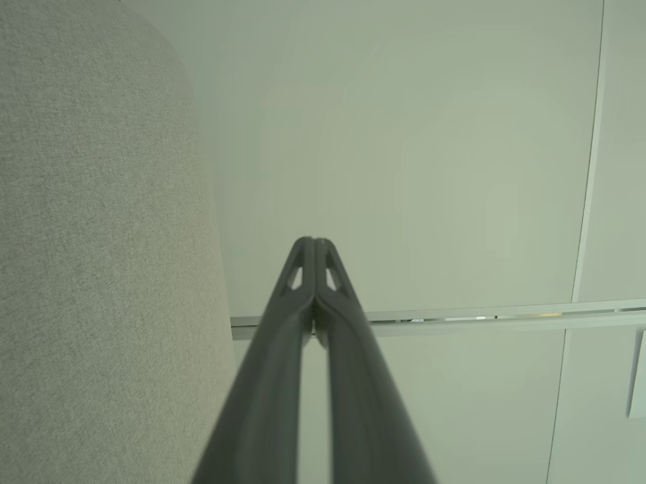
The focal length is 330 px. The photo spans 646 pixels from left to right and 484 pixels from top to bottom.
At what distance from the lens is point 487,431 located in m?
1.065

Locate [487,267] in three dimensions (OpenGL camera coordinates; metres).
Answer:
(0.458, -0.071, -0.942)

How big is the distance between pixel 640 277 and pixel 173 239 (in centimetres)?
124.9

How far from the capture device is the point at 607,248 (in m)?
0.941

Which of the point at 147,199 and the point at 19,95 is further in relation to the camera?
the point at 147,199

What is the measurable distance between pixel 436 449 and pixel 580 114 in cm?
103.8

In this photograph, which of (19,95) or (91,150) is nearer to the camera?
(19,95)

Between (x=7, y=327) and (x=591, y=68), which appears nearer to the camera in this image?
(x=7, y=327)

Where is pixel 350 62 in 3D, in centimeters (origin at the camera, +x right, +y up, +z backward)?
(6.9, 44.4, -79.6)

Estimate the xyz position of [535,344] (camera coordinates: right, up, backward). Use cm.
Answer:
(63.1, -30.4, -100.5)

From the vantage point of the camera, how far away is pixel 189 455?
36.0 cm

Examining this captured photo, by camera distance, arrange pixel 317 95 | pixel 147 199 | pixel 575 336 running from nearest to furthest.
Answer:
pixel 147 199 → pixel 317 95 → pixel 575 336

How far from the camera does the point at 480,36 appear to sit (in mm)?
789

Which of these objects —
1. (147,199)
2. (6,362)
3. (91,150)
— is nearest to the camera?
(6,362)

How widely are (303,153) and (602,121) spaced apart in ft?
2.555

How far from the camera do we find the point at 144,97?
12.41 inches

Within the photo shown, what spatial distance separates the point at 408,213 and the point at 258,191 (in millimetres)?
407

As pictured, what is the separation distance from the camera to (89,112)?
0.232 metres

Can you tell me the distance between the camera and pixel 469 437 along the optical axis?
106.6 cm

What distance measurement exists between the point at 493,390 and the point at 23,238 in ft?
3.917

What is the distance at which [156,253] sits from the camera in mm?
315

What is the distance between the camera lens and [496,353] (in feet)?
3.302

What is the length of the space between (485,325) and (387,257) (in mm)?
360
